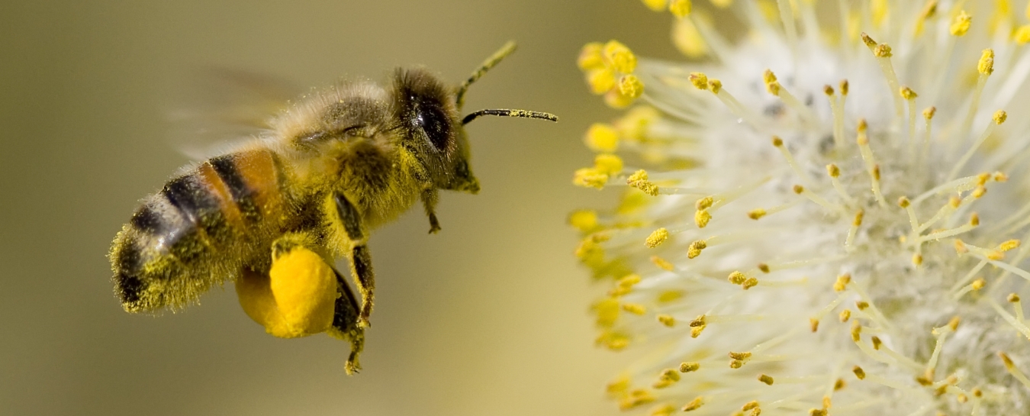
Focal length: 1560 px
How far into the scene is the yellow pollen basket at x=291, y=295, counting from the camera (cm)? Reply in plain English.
About 4.9 cm from the camera.
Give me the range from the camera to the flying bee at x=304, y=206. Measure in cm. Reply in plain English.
About 5.0 cm from the camera.
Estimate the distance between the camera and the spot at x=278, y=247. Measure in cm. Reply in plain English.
Roughly 5.0 cm from the viewpoint.
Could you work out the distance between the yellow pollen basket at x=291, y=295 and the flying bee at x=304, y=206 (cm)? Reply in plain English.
0.3 cm or so.
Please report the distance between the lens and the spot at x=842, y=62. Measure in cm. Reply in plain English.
It's 5.8 cm away.
